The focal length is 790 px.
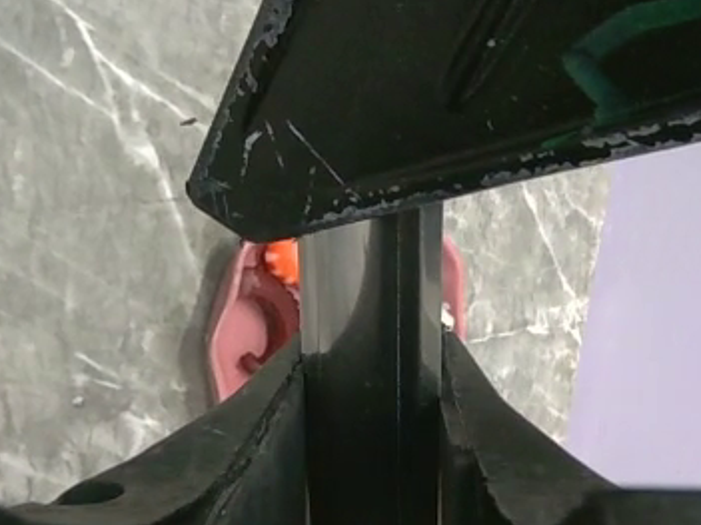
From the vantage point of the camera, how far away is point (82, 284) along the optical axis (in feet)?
1.221

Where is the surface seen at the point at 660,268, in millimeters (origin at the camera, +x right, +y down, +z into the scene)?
(264, 5, 653)

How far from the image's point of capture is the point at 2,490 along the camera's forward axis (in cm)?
35.8

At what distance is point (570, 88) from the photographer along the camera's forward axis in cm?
8.3

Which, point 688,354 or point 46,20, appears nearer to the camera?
point 46,20

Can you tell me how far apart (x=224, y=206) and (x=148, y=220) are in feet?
0.994

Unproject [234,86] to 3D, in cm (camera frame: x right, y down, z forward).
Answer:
(-1.3, -2.1, 9.3)

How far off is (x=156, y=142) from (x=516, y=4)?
330 millimetres

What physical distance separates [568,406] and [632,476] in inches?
3.09

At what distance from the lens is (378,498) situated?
12.0 centimetres

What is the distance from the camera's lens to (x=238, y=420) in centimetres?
9.9

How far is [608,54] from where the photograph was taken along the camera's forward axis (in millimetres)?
80

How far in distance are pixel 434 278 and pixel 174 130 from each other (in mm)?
307

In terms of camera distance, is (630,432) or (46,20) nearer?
(46,20)

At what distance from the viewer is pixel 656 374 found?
2.103ft

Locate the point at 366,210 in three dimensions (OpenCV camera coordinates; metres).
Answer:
(0.002, -0.006, 0.094)

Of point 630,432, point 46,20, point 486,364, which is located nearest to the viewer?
point 46,20

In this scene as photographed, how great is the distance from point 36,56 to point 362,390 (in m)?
0.289

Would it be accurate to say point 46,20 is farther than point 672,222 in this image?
No

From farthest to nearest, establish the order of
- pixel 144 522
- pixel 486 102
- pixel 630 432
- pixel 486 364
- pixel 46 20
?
pixel 630 432, pixel 486 364, pixel 46 20, pixel 486 102, pixel 144 522

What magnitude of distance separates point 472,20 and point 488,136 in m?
0.013

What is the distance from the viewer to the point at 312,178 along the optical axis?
0.311ft

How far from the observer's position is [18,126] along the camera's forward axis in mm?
345
